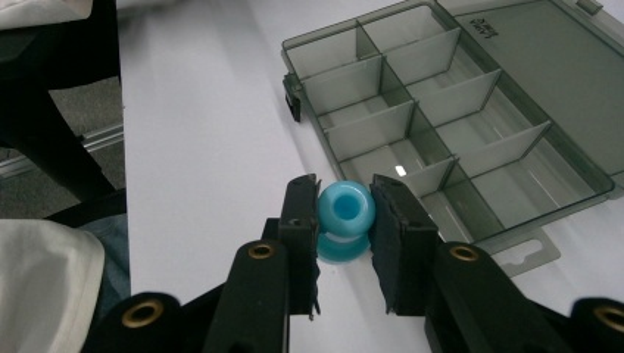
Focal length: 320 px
Input: Looking at this photo, is point (592, 231) or point (508, 124) farther from where the picture was taken?
Output: Point (508, 124)
Input: how far is point (396, 280) from point (78, 268) in real life
Answer in inches.
Output: Roughly 12.9 inches
Input: Is the camera more than 5 inches away from point (100, 289)?
Output: Yes
